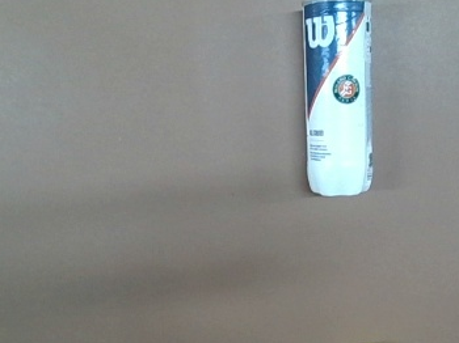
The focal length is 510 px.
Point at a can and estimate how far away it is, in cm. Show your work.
Pixel: (336, 18)
Endpoints: (306, 95), (371, 94)
Span in the image = √((371 − 306)² + (95 − 94)²) = 65 px
Real span ≈ 7.0 cm
Depth = focal length × real span / span in the image = 510 × 7.0 / 65 = 54.9 cm
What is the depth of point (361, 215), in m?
0.636
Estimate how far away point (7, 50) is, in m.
0.600
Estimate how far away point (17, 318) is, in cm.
68.7
